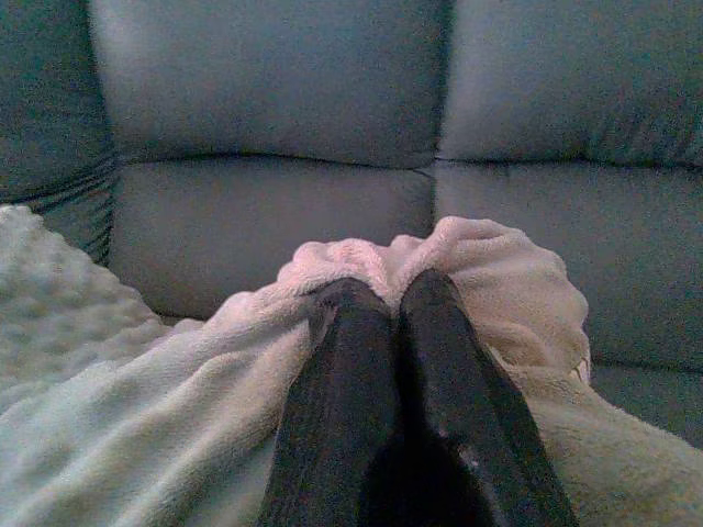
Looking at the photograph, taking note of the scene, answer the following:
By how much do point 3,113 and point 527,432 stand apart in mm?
829

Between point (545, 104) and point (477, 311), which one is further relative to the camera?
point (545, 104)

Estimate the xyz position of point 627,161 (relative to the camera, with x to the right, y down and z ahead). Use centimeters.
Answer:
(36.1, -12.6, 57.7)

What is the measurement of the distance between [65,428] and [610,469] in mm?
106

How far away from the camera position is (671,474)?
64 mm

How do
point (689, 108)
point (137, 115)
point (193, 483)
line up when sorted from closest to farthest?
point (193, 483)
point (689, 108)
point (137, 115)

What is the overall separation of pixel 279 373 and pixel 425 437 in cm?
4.2

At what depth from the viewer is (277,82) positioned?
1.941ft

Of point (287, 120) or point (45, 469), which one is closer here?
point (45, 469)

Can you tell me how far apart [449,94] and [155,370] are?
1.840ft

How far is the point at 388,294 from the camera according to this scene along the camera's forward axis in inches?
3.76

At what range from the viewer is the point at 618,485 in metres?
0.065

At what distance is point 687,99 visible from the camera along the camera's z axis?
523 mm

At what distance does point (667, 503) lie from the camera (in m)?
0.062

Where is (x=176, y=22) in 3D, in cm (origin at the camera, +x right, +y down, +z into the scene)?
(-23.3, -31.2, 58.3)

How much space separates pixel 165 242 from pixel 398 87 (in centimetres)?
42.0

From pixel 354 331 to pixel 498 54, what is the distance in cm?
56.7

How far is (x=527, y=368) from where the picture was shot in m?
0.098

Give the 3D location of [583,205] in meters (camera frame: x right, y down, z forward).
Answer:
(0.305, -0.069, 0.582)

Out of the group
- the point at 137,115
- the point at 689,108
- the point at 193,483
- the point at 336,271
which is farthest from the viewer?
the point at 137,115

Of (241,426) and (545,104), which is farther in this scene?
(545,104)

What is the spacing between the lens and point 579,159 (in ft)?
1.944

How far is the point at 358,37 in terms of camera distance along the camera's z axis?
0.559m
